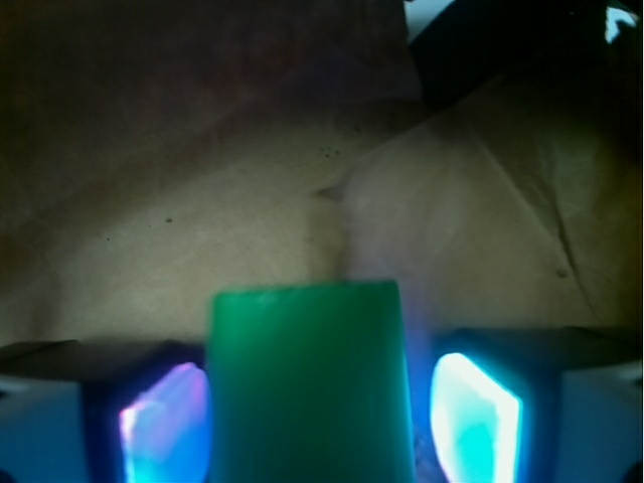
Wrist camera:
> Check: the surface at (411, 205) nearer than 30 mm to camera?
no
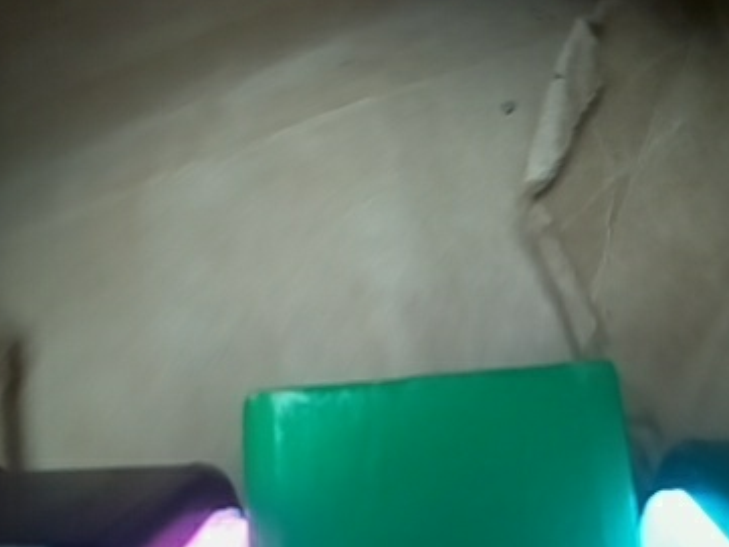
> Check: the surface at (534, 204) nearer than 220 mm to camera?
yes
